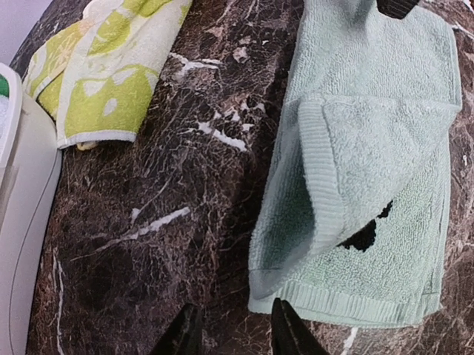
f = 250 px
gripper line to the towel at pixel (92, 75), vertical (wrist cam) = 93 mm up.
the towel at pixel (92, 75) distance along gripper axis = 133 mm.
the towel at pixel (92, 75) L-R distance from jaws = 117 mm to the left.
